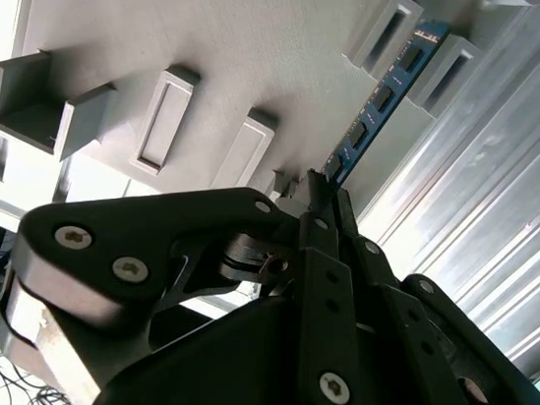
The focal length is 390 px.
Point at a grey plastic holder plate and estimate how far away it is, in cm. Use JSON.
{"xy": [175, 85], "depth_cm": 19.8}
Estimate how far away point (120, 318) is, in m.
0.07
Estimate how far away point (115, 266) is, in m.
0.07
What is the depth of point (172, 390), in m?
0.06
